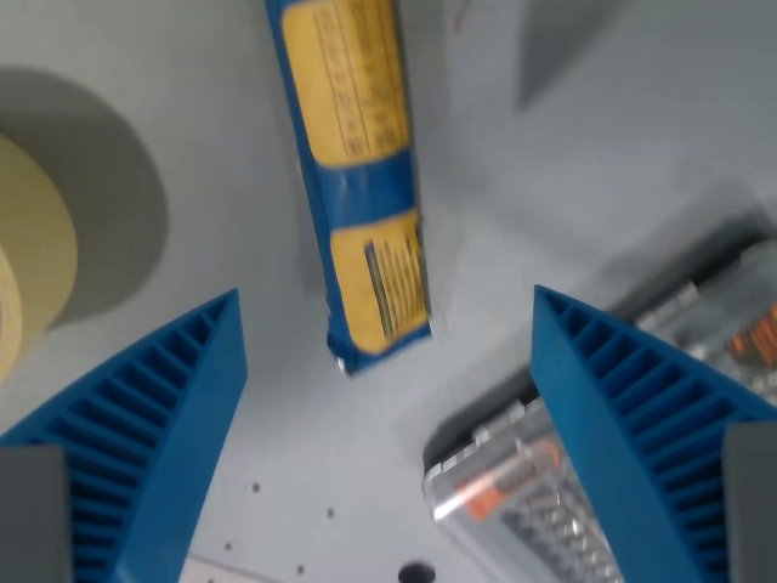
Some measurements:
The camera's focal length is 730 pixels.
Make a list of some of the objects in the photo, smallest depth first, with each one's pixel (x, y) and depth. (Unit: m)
1. blue and yellow packet: [342, 74], 0.223 m
2. beige tape roll: [38, 241], 0.245 m
3. clear plastic case: [514, 497], 0.309 m

